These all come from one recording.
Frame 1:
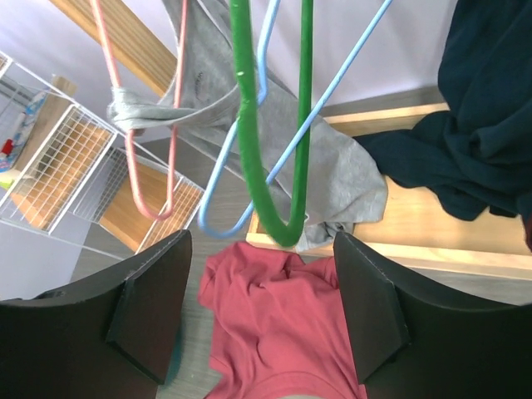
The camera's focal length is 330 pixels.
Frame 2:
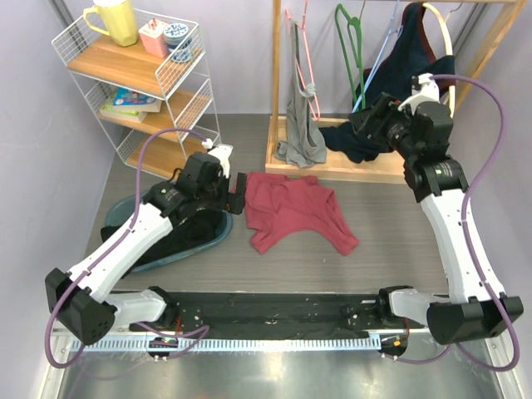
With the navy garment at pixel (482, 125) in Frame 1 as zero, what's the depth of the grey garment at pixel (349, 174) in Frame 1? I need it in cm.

~14.6 centimeters

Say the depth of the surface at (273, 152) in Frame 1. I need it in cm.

~37.4 centimeters

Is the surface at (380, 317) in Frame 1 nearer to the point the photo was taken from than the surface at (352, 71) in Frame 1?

yes

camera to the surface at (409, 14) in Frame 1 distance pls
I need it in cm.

~45.8 centimeters

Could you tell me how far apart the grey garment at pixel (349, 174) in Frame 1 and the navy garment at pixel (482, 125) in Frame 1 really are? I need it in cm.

~18.4 centimeters

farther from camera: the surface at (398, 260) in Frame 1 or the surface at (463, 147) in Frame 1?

the surface at (398, 260) in Frame 1

